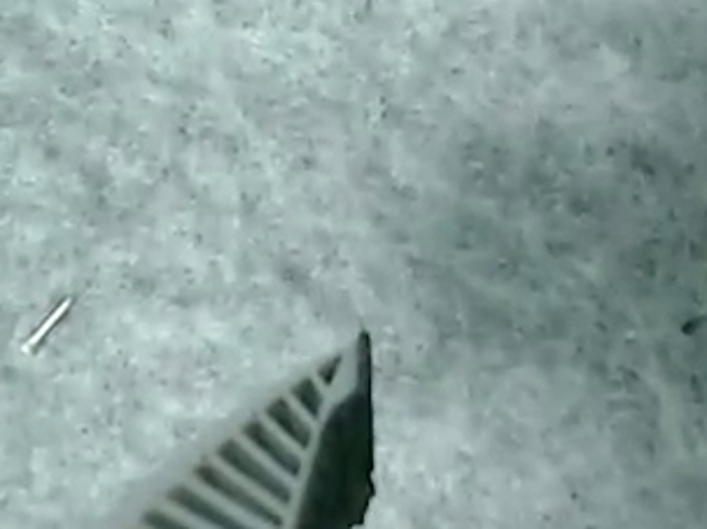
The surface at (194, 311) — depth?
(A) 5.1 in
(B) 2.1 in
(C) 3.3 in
A

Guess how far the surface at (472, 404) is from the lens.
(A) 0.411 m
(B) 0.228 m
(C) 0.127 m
C

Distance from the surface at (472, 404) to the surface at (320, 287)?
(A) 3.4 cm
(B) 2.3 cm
B

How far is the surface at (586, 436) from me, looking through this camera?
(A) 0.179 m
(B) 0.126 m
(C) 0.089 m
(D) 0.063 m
B

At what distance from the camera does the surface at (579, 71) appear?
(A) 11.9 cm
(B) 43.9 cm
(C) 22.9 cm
A

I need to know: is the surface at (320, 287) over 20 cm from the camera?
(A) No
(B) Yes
A

